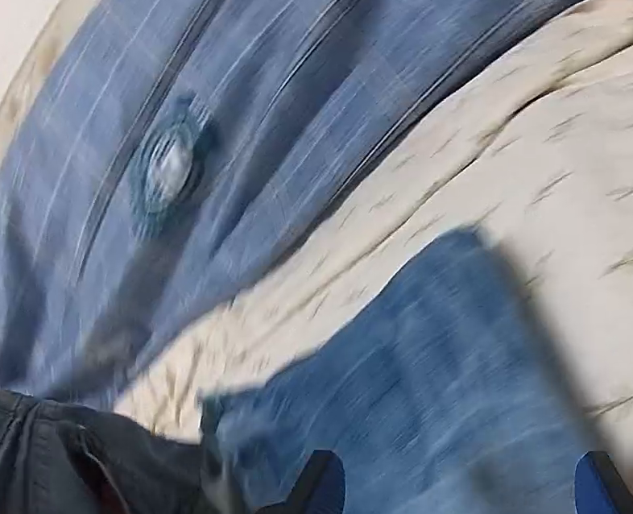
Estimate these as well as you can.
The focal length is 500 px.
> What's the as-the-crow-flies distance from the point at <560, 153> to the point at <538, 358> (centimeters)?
~13.3 centimeters.
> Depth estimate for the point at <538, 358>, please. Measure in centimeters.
~15.2 centimeters.
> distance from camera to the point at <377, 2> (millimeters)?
~437 millimeters.
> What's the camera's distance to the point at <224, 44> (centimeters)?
~50.4 centimeters.
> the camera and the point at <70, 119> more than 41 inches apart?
No.
